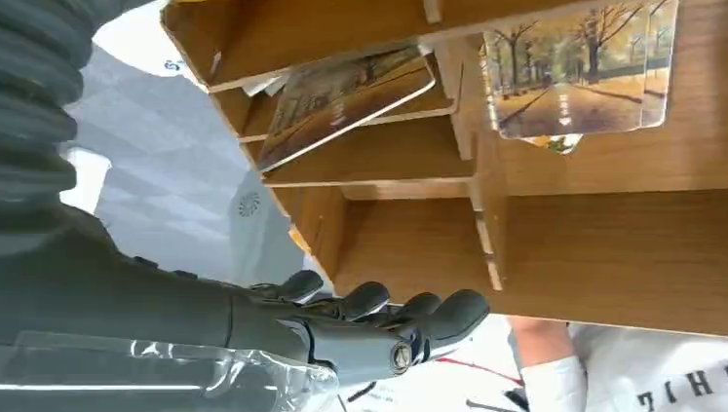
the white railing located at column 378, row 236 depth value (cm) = not in frame
